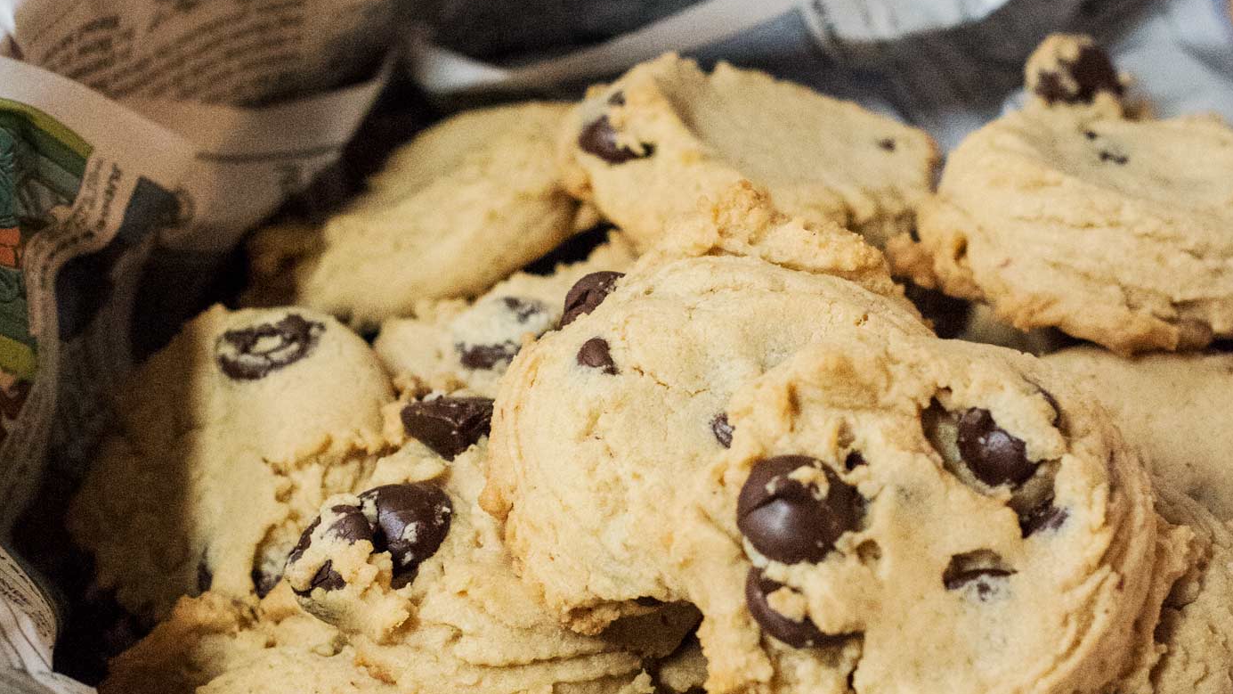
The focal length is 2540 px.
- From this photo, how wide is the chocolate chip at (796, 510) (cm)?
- 1.3 centimeters.
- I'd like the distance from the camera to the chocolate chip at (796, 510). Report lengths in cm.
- 26.1 centimeters.
